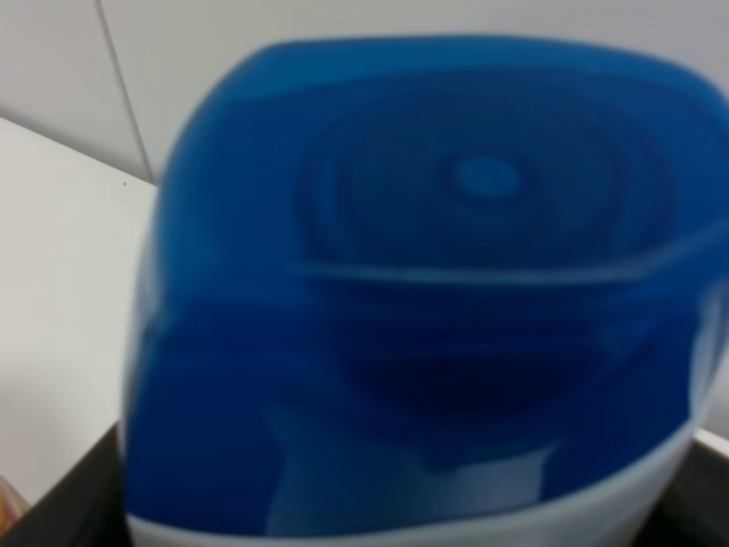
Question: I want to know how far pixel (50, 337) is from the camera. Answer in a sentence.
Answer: Pixel (50, 337) has a depth from the camera of 259 millimeters.

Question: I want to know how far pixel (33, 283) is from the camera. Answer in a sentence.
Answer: Pixel (33, 283) has a depth from the camera of 279 millimeters.

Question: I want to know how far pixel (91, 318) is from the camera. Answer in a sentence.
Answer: Pixel (91, 318) has a depth from the camera of 265 millimeters.

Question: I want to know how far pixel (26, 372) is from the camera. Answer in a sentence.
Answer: Pixel (26, 372) has a depth from the camera of 248 millimeters.

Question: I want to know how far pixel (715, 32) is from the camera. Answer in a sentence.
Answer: Pixel (715, 32) has a depth from the camera of 162 millimeters.

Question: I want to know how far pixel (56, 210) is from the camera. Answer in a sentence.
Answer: Pixel (56, 210) has a depth from the camera of 311 millimeters.

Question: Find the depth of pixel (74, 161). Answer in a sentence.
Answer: The distance from the camera to pixel (74, 161) comes out to 337 millimeters.

